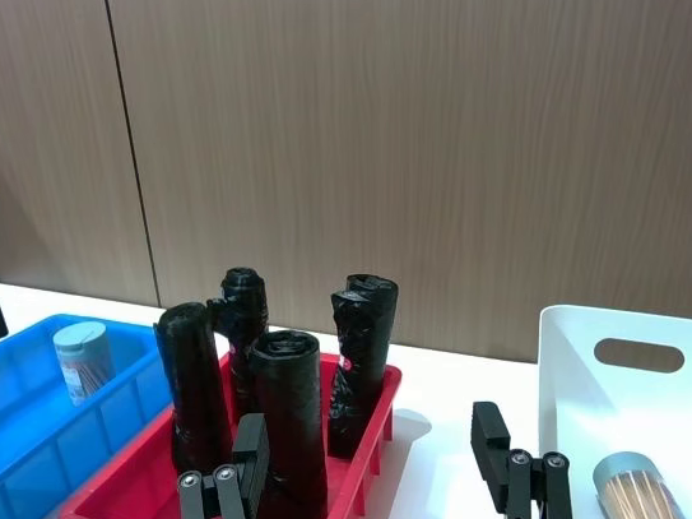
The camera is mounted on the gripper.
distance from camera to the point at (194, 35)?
Close to 60.7 cm.

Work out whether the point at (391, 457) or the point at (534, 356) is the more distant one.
I think the point at (534, 356).

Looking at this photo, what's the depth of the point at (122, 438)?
47.7 cm or so.

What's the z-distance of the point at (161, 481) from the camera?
Its depth is about 40.5 cm.

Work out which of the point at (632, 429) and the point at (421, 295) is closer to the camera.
The point at (632, 429) is in front.

